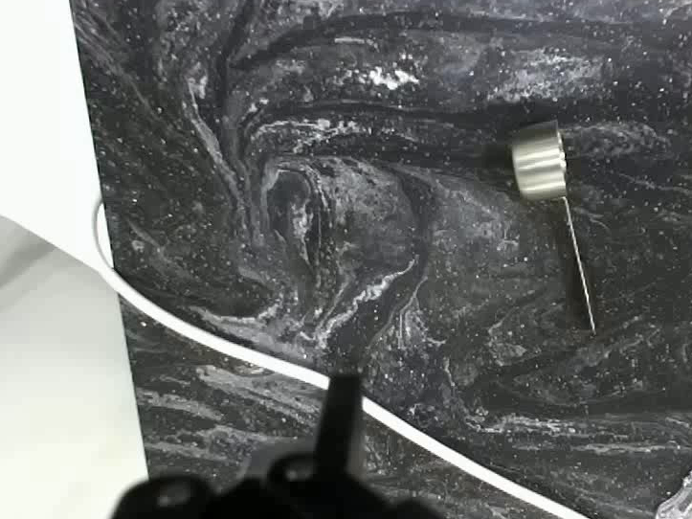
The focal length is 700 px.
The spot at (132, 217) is 0 cm above the countertop.
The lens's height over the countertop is 41 cm.
